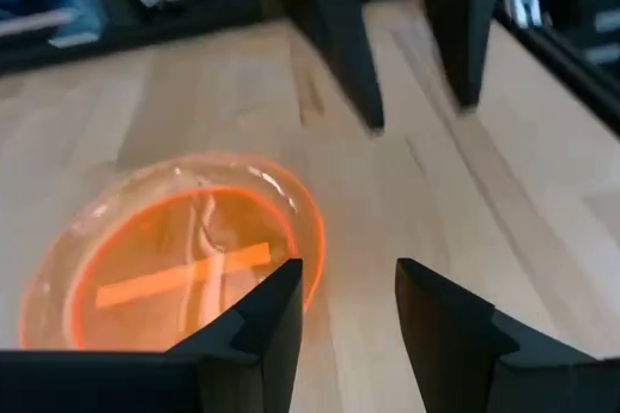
Q: Which way is the orange plate at x=176, y=268 from the gripper, left or right?
A: left
